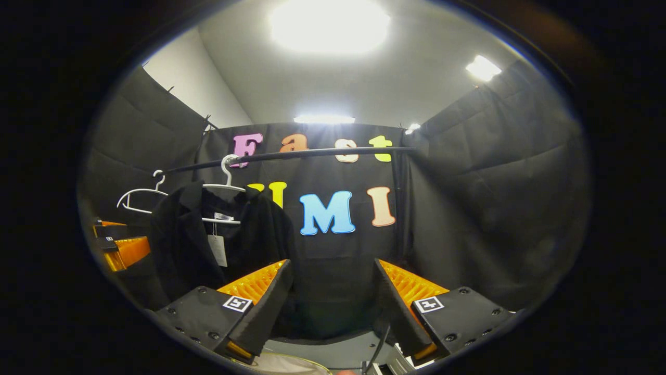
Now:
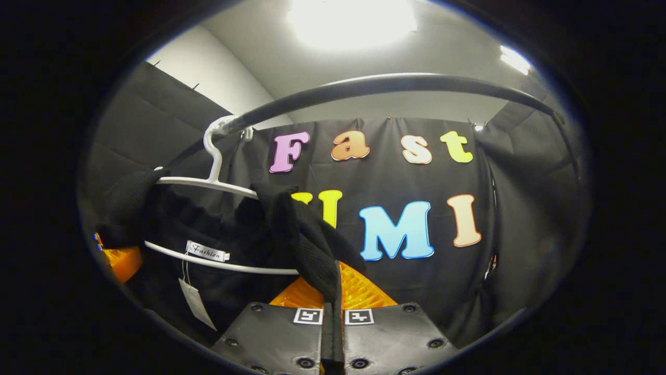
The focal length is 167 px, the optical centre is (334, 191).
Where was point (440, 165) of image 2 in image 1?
[365, 163]
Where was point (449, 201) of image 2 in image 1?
[369, 191]
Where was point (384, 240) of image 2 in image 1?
[318, 219]
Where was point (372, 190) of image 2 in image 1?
[309, 182]
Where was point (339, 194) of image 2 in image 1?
[284, 184]
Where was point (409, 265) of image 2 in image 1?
[337, 239]
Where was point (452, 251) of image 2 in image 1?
[371, 229]
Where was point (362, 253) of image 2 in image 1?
[302, 229]
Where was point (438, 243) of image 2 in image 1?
[359, 222]
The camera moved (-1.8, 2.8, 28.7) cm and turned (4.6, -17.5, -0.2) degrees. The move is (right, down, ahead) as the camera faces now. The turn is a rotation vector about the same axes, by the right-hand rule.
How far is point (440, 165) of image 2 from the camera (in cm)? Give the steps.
In image 1: (365, 163)
Lens distortion: too large to triangulate
Estimated depth ≈ 75.2 cm
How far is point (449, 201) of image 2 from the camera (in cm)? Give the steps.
In image 1: (369, 191)
Lens distortion: too large to triangulate
Estimated depth ≈ 66.1 cm
